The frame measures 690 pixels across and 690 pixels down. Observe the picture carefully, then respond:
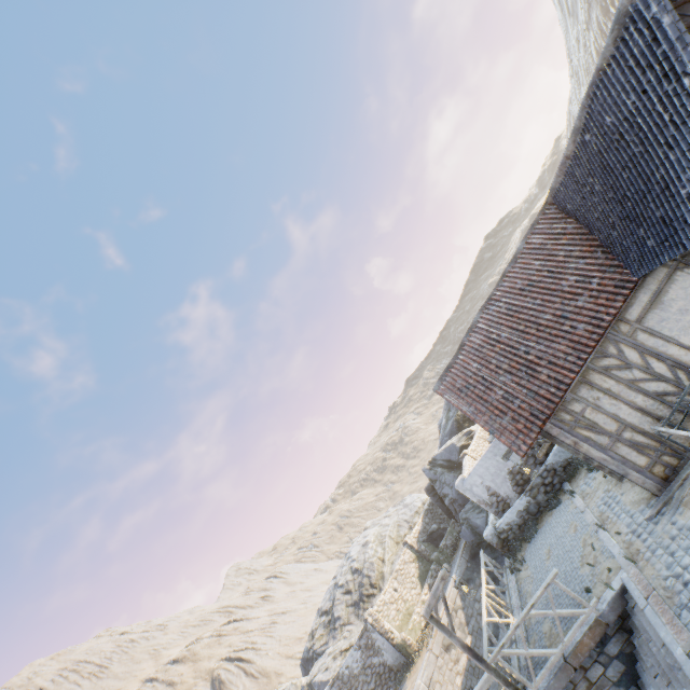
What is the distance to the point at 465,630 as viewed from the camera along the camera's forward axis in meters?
18.6

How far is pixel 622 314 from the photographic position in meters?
8.75

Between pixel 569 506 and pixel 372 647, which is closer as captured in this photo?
pixel 569 506

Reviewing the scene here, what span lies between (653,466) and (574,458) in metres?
5.83

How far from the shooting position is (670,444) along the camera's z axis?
8234mm

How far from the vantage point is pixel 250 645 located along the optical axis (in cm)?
5166

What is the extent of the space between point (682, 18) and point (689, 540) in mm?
9248

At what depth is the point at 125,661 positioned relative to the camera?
6456 centimetres

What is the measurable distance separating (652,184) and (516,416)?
608 cm

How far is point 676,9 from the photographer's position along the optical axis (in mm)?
5414

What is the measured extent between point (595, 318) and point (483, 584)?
9.90 m

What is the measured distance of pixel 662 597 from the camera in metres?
6.71

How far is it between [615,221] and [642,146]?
7.66 feet

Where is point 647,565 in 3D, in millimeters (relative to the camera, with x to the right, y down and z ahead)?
(6591, 4805, 7520)

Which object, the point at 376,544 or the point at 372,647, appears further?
the point at 376,544

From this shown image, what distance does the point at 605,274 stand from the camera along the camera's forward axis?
9328mm

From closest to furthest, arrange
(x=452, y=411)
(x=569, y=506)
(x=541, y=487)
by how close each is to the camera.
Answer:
(x=569, y=506)
(x=541, y=487)
(x=452, y=411)

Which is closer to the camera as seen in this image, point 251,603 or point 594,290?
point 594,290

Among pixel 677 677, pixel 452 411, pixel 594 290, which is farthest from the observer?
pixel 452 411

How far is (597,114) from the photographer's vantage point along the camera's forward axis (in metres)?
7.43

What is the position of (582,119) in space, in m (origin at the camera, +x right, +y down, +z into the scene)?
(5.57, -5.29, 8.08)

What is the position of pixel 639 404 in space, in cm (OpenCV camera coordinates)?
(726, 147, 849)

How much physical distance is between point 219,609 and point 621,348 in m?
93.9
